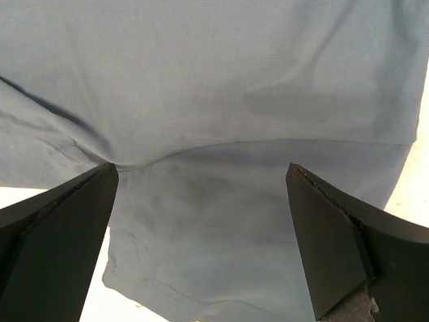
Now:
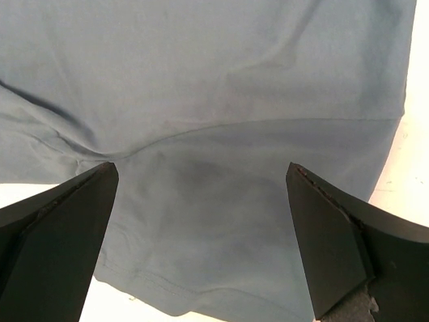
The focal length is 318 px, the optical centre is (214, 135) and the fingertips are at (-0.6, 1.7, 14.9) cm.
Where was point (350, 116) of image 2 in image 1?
[363, 139]
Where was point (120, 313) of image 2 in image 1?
[126, 319]
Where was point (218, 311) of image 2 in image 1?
[223, 321]
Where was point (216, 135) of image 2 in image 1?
[231, 151]
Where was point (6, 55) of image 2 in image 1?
[28, 64]
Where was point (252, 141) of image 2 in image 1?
[265, 158]
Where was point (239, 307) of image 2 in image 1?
[244, 319]
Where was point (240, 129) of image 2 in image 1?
[255, 147]
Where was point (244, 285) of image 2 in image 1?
[250, 298]
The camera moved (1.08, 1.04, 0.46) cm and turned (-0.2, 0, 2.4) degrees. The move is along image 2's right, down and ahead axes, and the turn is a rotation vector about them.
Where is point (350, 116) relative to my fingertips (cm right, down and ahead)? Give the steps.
Match in image 1: (363, 139)
Lens distortion: small
With the camera's turn undone = (363, 139) rotated by (0.2, 0, -2.4) degrees = (363, 132)
Parallax in y = 132 − 116 = 16 px
Pixels from centre = 132 − 135 = -3 px
Depth = (focal length × move down − pixels from centre × move ahead) ÷ parallax = (318 × 1.04 − (-3) × 0.46) ÷ 16 = (330.72 − (-1.38)) ÷ 16 = 332.1 ÷ 16 = 20.8 cm
Right of the camera = (x − centre x) × depth ÷ focal length = (350 − 214) × 20.8 ÷ 318 = 8.9 cm
Down from the camera = (y − centre y) × depth ÷ focal length = (116 − 135) × 20.8 ÷ 318 = -1.2 cm
Offset = (right, down, depth) − fingertips = (8.9, -1.2, 20.8) − (-0.6, 1.7, 14.9) = (9.5, -2.9, 5.9) cm
Would the fingertips close on that exact spot? no
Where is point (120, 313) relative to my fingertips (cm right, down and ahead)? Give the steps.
Match in image 1: (126, 319)
Lens distortion: small
With the camera's turn undone = (126, 319) rotated by (0.2, 0, -2.4) degrees = (134, 321)
Parallax in x = 134 − 120 = 14 px
Pixels from centre = 134 − 214 = -80 px
Depth = (focal length × move right − pixels from centre × move ahead) ÷ parallax = (318 × 1.08 − (-80) × 0.46) ÷ 14 = (343.44 − (-36.8)) ÷ 14 = 380.24 ÷ 14 = 27.2 cm
Right of the camera ≈ -8.2 cm
Down from the camera ≈ 15.4 cm
Offset = (right, down, depth) − fingertips = (-8.2, 15.4, 27.2) − (-0.6, 1.7, 14.9) = (-7.6, 13.7, 12.3) cm
Would the fingertips close on that exact spot? no
